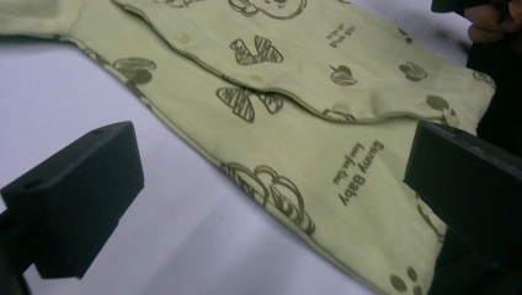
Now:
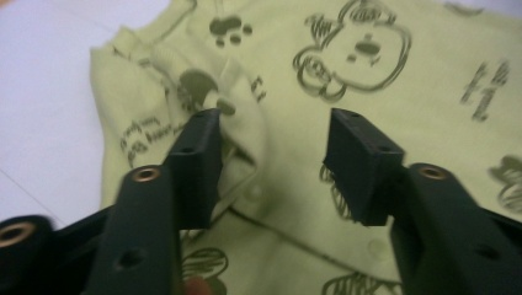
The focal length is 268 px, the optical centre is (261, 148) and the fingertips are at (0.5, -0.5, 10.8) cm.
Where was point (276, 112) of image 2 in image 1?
[207, 11]
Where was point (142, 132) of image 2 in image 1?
out of view
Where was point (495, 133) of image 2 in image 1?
[339, 54]
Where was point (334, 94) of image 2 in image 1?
[250, 12]
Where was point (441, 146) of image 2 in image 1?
[308, 51]
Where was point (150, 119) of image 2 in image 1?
out of view
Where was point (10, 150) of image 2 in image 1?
out of view
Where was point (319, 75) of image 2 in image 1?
[243, 1]
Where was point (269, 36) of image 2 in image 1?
out of view
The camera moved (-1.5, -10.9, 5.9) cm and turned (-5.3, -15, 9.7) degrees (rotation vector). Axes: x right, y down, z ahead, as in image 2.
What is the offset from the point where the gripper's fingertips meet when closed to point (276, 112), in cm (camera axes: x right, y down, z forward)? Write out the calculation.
Same point in image 1: (207, 11)
Lens distortion: small
Corrected for the turn = (207, 11) rotated by (5.3, 15, -9.7) degrees = (252, -12)
Parallax in y = -12 − 112 = -124 px
Pixels from centre = -12 − 148 = -160 px
Depth = (focal length × move down − pixels from centre × move ahead) / parallax = (268 × (-10.9) − (-160) × 5.9) / (-124) = (-2921.2 − (-944)) / (-124) = -1977.2 / (-124) = 15.9 cm
Right of the camera = (x − centre x) × depth / focal length = (276 − 261) × 15.9 / 268 = 0.9 cm
Down from the camera = (y − centre y) × depth / focal length = (112 − 148) × 15.9 / 268 = -2.1 cm
From the fingertips = (right, down, depth) − fingertips = (0.9, -2.1, 15.9) − (0.5, -0.5, 10.8) = (0.4, -1.6, 5.1) cm
Between the fingers? no
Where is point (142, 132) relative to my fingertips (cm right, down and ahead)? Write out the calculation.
Same point in image 1: out of view, so can't triangulate
Depth ≈ 14.4 cm
Right of the camera = (x − centre x) × depth / focal length = (142 − 261) × 14.4 / 268 = -6.4 cm
Down from the camera = (y − centre y) × depth / focal length = (132 − 148) × 14.4 / 268 = -0.9 cm
From the fingertips = (right, down, depth) − fingertips = (-6.4, -0.9, 14.4) − (0.5, -0.5, 10.8) = (-6.9, -0.4, 3.6) cm
Between the fingers? no
